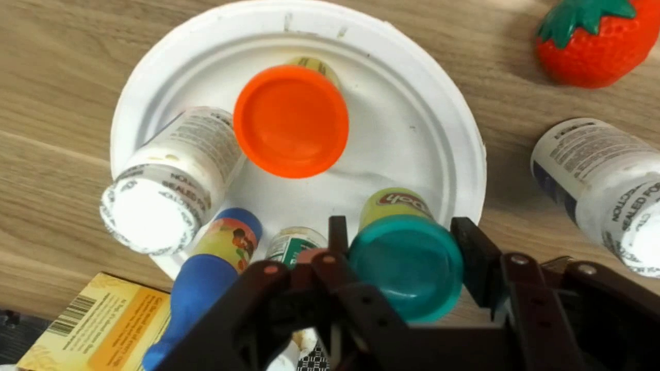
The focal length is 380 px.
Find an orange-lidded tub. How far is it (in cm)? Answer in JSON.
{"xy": [291, 121], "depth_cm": 16.5}
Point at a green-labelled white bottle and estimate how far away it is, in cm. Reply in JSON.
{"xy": [296, 242], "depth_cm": 23.8}
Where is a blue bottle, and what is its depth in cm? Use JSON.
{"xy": [206, 280], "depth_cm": 19.3}
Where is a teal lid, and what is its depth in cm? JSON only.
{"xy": [405, 270], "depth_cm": 16.0}
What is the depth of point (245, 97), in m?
0.158
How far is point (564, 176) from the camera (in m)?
0.181
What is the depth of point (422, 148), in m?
0.217
